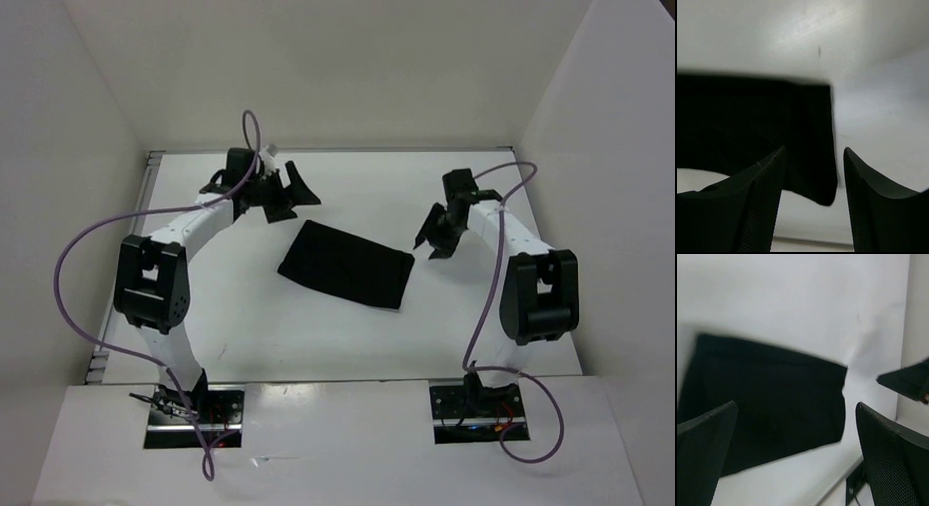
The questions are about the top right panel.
How much reach is still needed along the approach axis to get level with the clothing at (739,121)? Report lengths in cm. Number only.
8.3

To get my fingers lined up with the clothing at (739,121), which way and how far do I move sideways? Report lengths in cm. Number only. Count right as positive.
-9.6

